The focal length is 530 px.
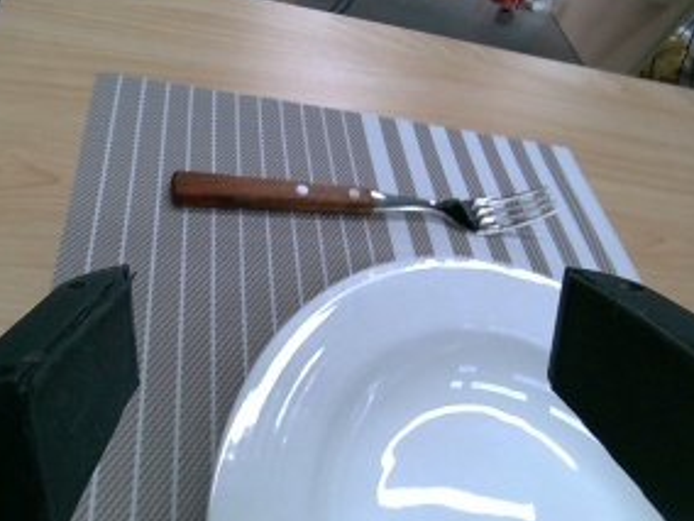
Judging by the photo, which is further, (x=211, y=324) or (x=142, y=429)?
(x=211, y=324)

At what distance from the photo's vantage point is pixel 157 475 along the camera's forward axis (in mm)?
171

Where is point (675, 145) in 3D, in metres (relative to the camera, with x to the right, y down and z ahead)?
(0.247, -0.087, 0.424)

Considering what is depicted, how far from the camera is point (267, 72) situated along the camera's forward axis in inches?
12.71

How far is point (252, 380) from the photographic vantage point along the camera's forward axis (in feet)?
0.538

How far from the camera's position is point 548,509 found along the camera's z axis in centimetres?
20.1

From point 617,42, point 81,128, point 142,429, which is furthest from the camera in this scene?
point 617,42

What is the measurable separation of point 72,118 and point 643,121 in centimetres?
41.1

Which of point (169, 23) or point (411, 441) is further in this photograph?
point (169, 23)

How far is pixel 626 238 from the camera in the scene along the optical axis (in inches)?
13.12

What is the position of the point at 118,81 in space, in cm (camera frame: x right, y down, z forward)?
(-12.4, -9.7, 27.7)

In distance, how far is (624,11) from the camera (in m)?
1.914

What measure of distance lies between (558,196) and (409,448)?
206mm

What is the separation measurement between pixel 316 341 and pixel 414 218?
123 millimetres

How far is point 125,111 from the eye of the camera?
266 mm

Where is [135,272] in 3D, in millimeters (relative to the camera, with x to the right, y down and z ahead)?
(-88, 5, 212)

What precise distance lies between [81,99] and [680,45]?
8.094 ft

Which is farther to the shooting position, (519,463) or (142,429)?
(519,463)

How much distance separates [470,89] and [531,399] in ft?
0.791

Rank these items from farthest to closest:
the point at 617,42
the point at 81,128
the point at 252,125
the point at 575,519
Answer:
the point at 617,42, the point at 252,125, the point at 81,128, the point at 575,519

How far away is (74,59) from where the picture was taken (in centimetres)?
27.8

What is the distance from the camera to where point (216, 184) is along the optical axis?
0.241 m

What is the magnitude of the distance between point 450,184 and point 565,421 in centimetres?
14.6
